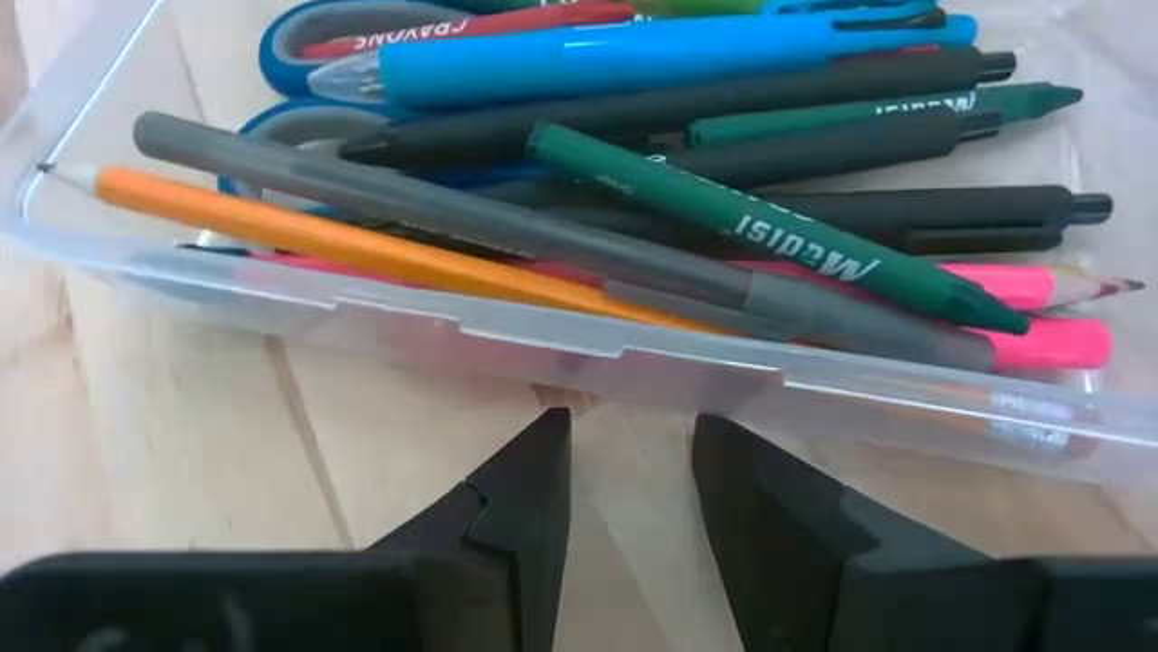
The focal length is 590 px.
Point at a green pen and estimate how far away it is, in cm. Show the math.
Location: (842, 256)
Edge pixels: (533, 134), (1026, 328)
Size in pixels = √((1026 - 533)² + (328 - 134)²) = 530 px
Physical size ≈ 9.7 cm
Depth = focal length · physical size / size in pixels = 590 · 9.7 / 530 = 10.8 cm
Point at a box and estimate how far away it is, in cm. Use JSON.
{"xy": [1068, 424], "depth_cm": 10.3}
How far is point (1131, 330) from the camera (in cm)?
11.5
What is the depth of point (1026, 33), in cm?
14.7
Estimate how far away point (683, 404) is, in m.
0.117
